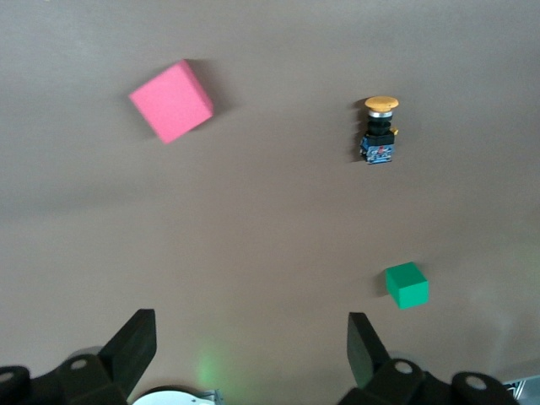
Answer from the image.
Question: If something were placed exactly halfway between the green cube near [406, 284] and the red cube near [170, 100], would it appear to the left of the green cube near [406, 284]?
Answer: yes

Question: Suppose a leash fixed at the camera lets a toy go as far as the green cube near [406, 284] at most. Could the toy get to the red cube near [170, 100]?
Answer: yes

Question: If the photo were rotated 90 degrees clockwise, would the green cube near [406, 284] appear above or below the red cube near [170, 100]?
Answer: below

